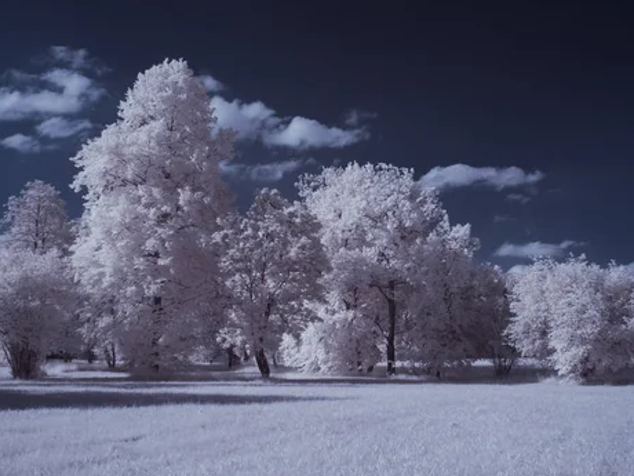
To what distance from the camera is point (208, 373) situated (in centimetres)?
4067

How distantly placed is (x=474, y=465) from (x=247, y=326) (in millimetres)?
25302

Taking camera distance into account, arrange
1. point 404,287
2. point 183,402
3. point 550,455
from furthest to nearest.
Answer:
point 404,287 > point 183,402 > point 550,455

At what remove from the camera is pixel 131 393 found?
21.2 meters

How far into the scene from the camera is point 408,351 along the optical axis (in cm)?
4290

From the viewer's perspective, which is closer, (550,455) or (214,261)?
(550,455)

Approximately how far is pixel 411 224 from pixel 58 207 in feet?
98.3

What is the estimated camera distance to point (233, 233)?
34701 mm

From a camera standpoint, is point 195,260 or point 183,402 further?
point 195,260

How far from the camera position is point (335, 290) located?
4120cm

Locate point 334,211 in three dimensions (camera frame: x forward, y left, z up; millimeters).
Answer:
(44567, -1233, 1890)

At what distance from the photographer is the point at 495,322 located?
4539cm

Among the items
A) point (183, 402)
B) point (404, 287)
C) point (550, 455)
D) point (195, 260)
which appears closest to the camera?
point (550, 455)

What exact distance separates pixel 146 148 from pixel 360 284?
54.0 ft

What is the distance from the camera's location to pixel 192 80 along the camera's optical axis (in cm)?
3326

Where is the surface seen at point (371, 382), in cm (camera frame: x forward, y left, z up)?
(3276, -283, -754)

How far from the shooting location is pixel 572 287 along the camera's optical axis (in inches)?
1322

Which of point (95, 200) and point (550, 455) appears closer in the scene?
point (550, 455)

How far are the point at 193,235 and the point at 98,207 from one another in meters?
5.25

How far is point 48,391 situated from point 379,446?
1564 cm

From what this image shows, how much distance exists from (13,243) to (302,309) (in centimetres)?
2769

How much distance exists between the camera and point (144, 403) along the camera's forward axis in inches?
687

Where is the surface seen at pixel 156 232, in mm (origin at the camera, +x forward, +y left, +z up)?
(30993, 8037, 281)
